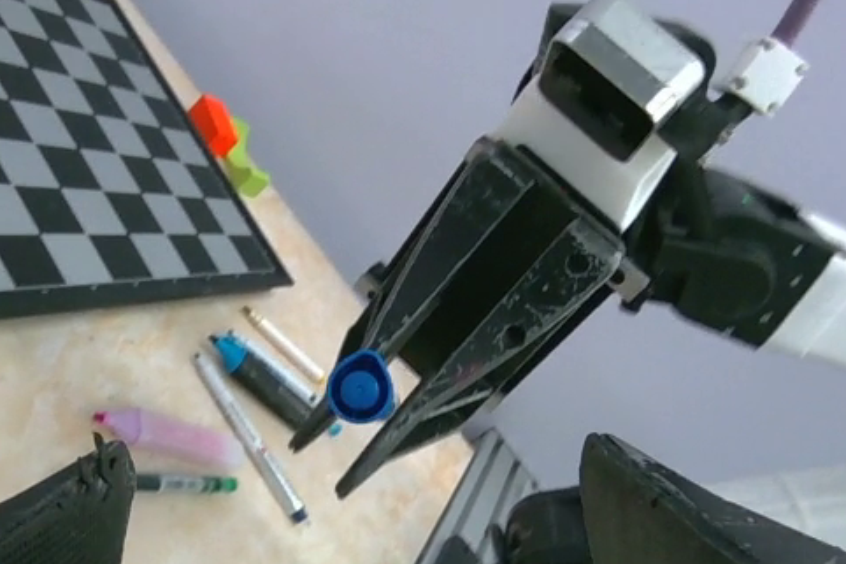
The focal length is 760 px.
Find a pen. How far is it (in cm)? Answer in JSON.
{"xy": [211, 376], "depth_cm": 51.2}
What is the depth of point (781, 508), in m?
0.432
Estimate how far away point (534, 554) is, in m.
0.463
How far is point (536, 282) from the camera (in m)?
0.261
